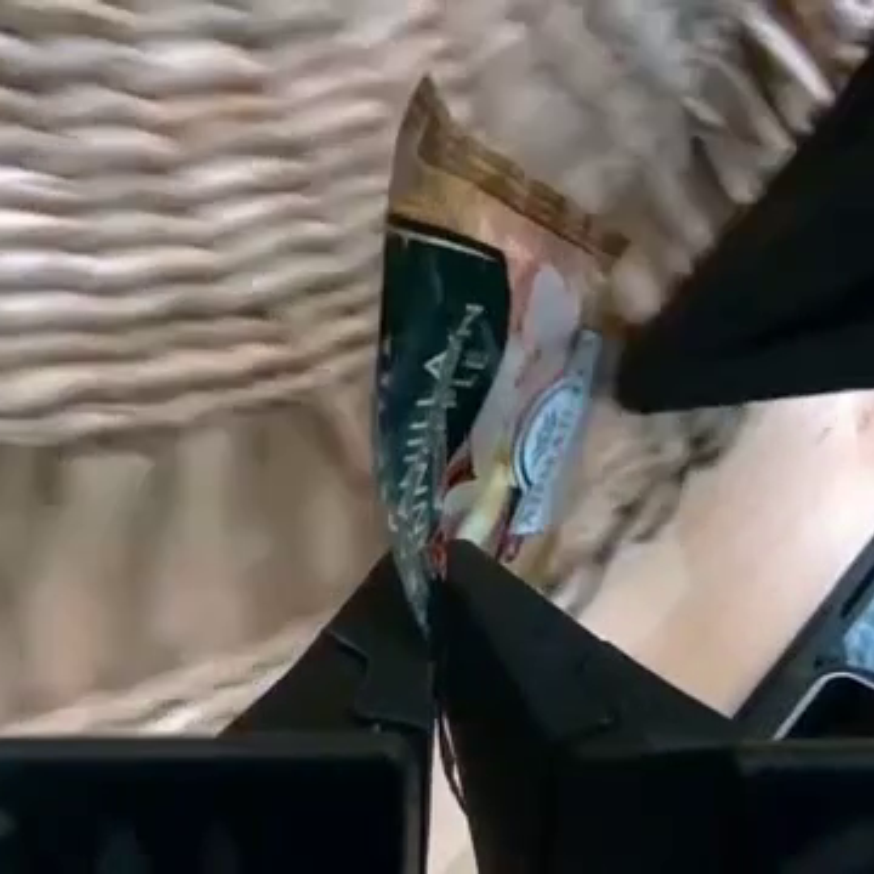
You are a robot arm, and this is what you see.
Operator: Looking at the image, how far left or right of the fingertips is the green packet? Use a full sentence.
Robot: Laterally, the green packet lies away from the gripper tips by 0.8 cm right.
Operator: Forward gap along the gripper's axis between gripper tips and the green packet? Use a full sentence.
Robot: In the gripper's forward direction, the gap from the tips to the green packet measures 0.8 cm.
Operator: Up or down, and how much, to bring the fingers in line with the green packet in the wrist camera picture? Use a full sentence.
Robot: The TCP, moving up or down in the tool frame to center on the green packet, needs to go 1.8 cm up.
